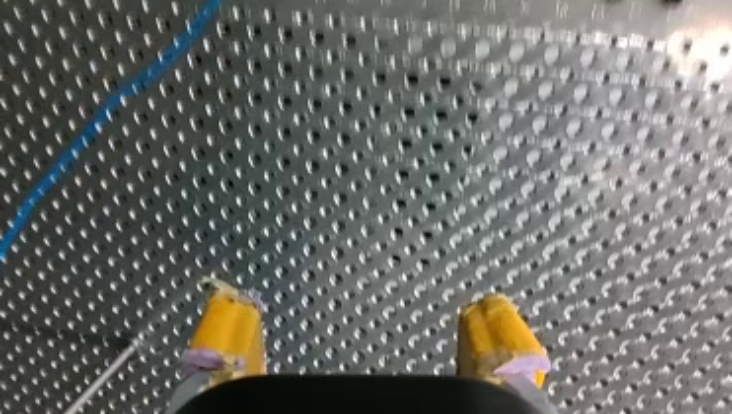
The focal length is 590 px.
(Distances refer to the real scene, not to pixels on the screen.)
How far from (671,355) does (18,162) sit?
1.559 ft

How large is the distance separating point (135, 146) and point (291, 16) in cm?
14.3

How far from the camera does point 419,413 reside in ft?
0.256

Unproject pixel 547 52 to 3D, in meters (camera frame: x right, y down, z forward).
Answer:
(0.106, -0.090, 0.353)

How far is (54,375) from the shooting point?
48.7 cm

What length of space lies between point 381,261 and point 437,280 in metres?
0.040

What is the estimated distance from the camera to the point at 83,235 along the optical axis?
440 millimetres

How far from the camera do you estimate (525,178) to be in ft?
1.231

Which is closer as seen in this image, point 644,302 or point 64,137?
point 644,302

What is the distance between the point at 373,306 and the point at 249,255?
96 mm

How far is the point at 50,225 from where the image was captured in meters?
0.440

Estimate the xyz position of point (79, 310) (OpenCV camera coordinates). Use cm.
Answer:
(-22.4, 8.1, 46.1)

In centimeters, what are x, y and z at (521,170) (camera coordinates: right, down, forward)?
(9.7, -2.3, 37.4)

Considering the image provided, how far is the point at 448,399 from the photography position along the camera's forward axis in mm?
80

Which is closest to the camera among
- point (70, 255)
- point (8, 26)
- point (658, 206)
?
point (658, 206)

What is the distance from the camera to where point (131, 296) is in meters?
0.454

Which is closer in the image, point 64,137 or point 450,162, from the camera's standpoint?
point 450,162

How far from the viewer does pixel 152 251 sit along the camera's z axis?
43.8cm

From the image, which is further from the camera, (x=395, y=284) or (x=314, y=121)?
(x=395, y=284)

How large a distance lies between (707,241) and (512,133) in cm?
13.7

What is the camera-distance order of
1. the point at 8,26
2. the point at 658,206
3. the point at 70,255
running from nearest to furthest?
the point at 658,206 → the point at 8,26 → the point at 70,255

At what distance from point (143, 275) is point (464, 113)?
0.263 metres

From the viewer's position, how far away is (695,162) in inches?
14.09
